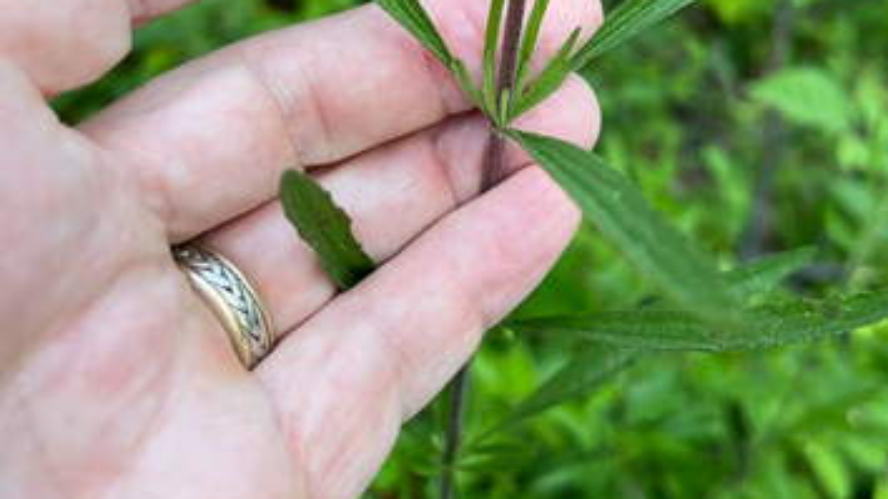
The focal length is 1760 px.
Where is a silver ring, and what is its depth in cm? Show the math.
Location: (229, 299)
Opposite edges: (186, 244), (267, 354)
Size in the image = √((267 − 186)² + (354 − 244)²) = 137 px
True size ≈ 2.2 cm
Distance = focal length × true size / size in the image = 1760 × 2.2 / 137 = 28.3 cm
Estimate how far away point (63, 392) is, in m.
0.267
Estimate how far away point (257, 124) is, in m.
0.292
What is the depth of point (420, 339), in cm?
28.3
